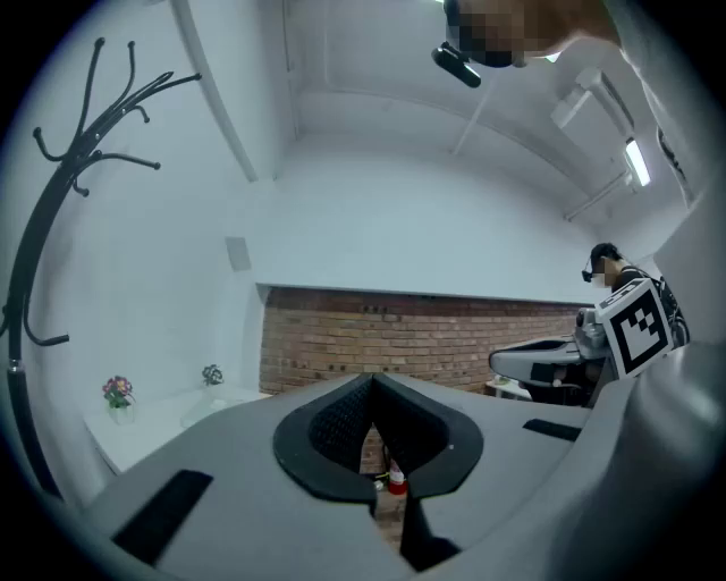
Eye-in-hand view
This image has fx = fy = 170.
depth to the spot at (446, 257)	47 inches
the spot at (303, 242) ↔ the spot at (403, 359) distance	42 inches
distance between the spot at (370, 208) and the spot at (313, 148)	38 inches
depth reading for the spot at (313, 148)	54 inches
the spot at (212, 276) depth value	31 inches
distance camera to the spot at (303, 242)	44 inches
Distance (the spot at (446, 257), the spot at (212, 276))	60 inches
